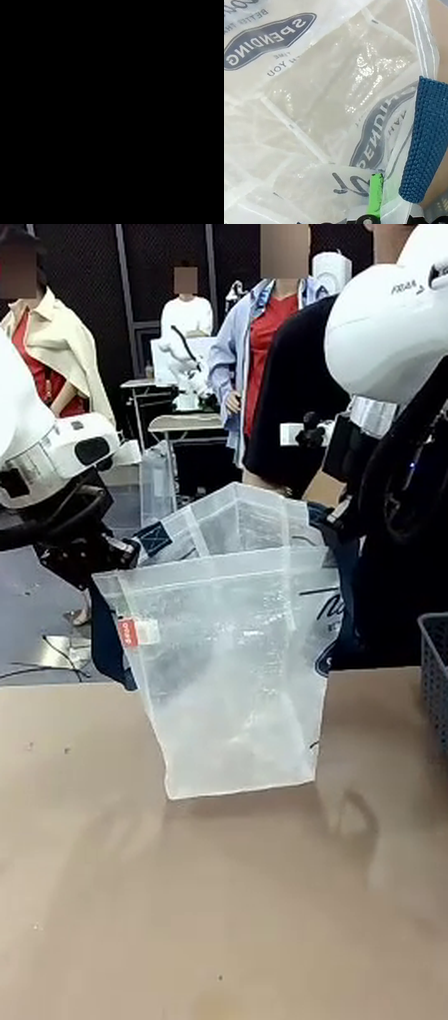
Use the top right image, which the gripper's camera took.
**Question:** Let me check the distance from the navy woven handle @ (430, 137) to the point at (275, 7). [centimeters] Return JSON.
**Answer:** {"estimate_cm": 21.6}

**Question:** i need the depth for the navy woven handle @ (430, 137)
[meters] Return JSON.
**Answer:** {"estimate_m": 0.096}

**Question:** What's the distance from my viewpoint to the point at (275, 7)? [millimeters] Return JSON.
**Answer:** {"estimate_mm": 238}

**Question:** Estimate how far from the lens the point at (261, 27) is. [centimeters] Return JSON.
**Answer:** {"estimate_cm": 25.0}

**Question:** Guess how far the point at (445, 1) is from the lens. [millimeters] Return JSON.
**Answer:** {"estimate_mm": 1151}

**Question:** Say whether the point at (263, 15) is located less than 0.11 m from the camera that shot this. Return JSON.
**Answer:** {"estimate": false}

